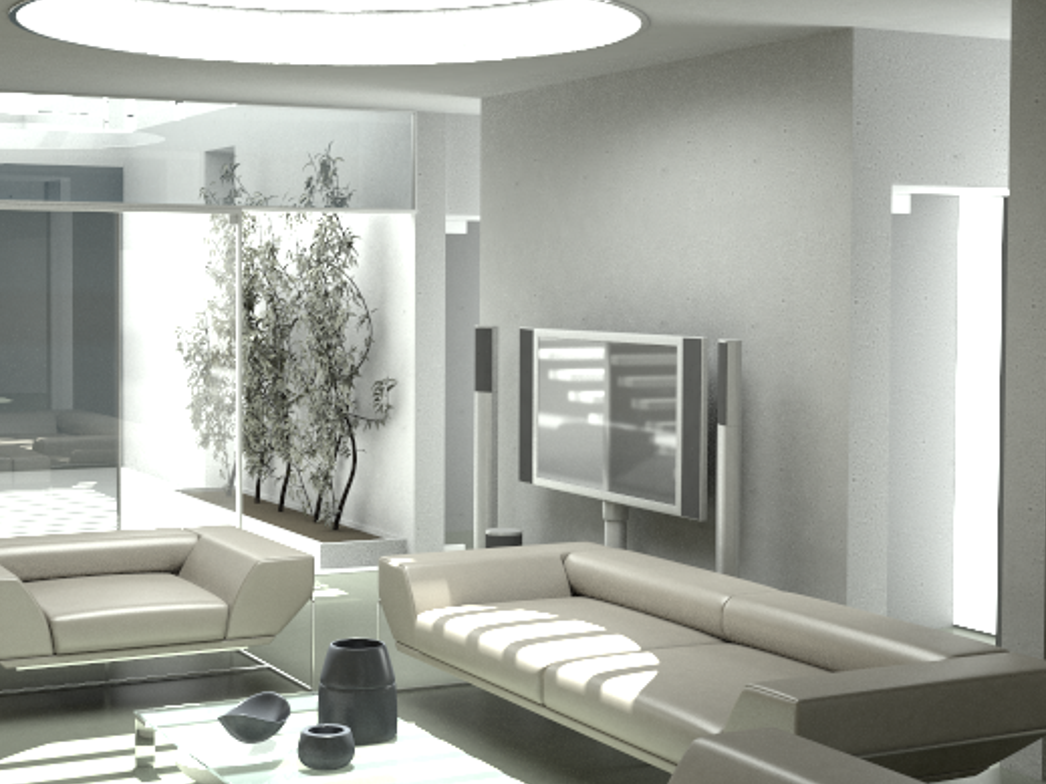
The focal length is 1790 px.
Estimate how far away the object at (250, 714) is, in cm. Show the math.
Edge pixels: (232, 736), (285, 698)
True size ≈ 21.2 cm
Apparent size = √((285 − 232)² + (736 − 698)²) = 65 px
Distance = focal length × true size ÷ apparent size = 1790 × 21.2 ÷ 65 = 583.8 cm
